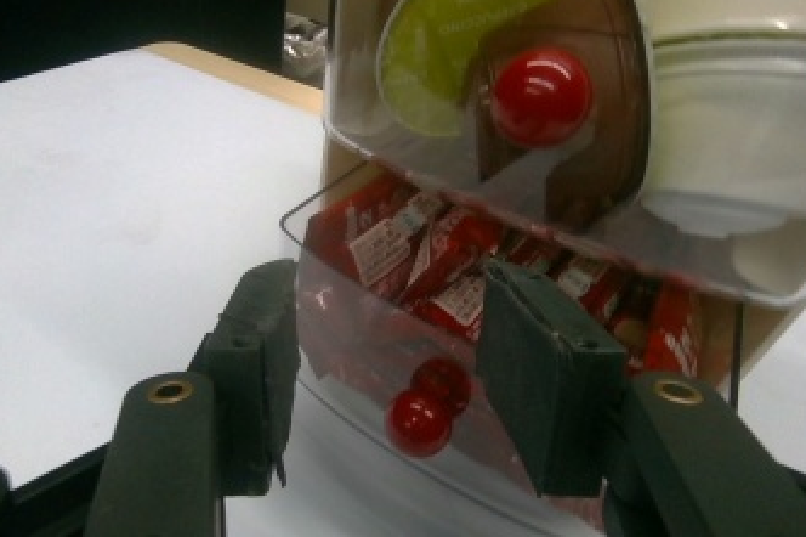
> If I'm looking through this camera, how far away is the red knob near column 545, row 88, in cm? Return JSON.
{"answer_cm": 9.1}
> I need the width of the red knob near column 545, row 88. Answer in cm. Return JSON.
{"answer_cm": 1.6}
